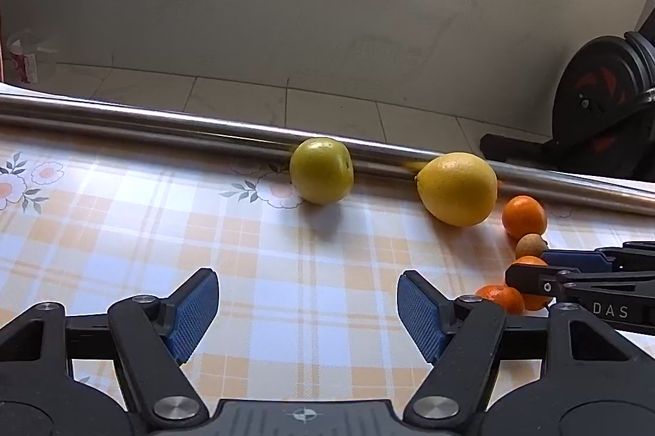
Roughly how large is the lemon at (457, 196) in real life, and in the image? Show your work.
Real size: about 5.5 cm
Opposite edges: (457, 152), (457, 226)
Apparent size = 226 - 152 = 74 px
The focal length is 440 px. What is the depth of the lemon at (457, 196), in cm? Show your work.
Depth = focal length * real size / apparent size = 440 * 5.5 / 74 = 32.7 cm
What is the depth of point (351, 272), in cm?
28.1
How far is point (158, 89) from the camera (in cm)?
129.8
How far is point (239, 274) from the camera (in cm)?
26.3
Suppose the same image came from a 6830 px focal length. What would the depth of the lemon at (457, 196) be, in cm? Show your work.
Depth = focal length * real size / apparent size = 6830 * 5.5 / 74 = 507.6 cm
